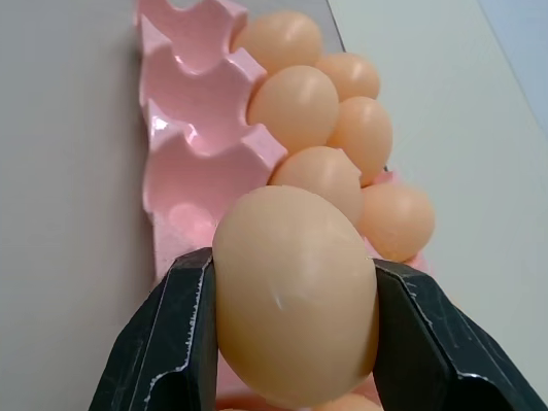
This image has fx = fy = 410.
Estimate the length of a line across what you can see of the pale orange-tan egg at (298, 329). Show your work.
Actual size ≈ 4.8 cm
Edges: (289, 187), (303, 407)
Size in pixels = √((303 − 289)² + (407 − 187)²) = 220 px
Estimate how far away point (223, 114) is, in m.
0.188
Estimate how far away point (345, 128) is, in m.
0.190
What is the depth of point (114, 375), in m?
0.062
